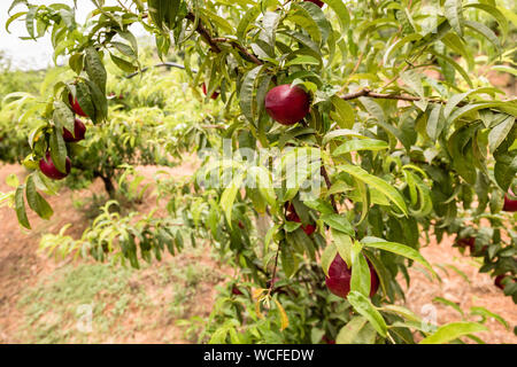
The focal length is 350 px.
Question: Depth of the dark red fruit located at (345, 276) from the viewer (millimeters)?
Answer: I'd estimate 461 millimeters.

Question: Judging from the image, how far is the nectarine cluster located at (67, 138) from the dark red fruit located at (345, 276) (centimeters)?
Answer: That's roughly 51.7 centimeters.

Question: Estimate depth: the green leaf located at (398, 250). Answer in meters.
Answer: Maybe 0.397 meters.

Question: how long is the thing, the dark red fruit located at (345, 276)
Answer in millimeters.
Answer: It's 70 millimeters long.

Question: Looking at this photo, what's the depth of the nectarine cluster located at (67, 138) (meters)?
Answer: Around 0.613 meters.

